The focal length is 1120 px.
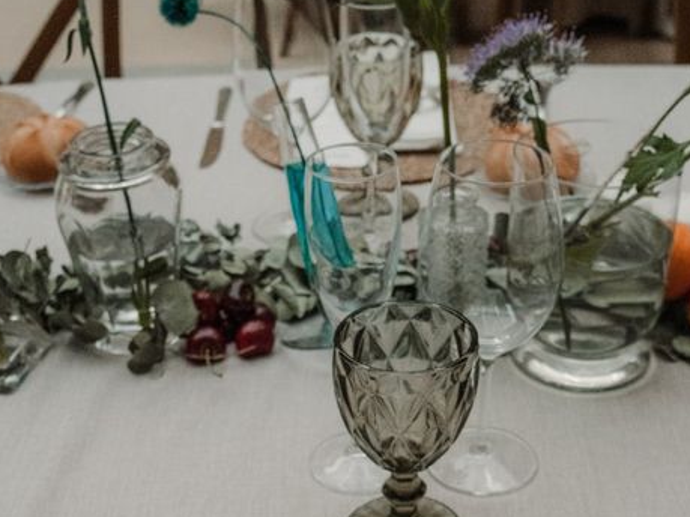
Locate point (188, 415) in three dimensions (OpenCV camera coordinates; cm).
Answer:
(-11, 11, 77)

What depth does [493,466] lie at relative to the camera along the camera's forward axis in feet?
2.35

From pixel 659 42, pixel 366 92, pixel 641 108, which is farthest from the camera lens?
pixel 659 42

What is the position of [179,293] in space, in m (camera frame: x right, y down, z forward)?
(-0.12, 0.03, 0.83)

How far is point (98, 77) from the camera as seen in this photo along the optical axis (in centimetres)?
77

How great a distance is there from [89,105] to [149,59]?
6.35ft

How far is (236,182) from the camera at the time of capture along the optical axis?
3.52 feet

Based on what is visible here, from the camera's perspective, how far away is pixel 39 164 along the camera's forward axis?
104 centimetres

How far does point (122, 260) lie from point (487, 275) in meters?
0.29

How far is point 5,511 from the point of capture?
2.29 ft

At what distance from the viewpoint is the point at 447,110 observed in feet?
2.58

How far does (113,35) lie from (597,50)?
6.01 feet

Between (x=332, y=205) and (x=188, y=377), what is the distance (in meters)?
0.18

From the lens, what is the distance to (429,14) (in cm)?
76

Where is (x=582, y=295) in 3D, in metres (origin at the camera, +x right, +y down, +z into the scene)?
(0.17, 0.03, 0.79)

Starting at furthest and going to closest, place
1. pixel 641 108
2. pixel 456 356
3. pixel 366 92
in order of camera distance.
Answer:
pixel 641 108, pixel 366 92, pixel 456 356

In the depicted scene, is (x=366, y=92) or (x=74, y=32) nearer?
(x=74, y=32)

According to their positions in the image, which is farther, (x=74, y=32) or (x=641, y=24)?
(x=641, y=24)

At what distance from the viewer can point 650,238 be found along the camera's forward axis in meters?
0.80

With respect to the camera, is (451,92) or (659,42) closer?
(451,92)

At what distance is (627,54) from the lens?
2958 mm

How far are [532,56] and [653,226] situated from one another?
15 cm

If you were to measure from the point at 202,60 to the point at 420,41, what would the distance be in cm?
219
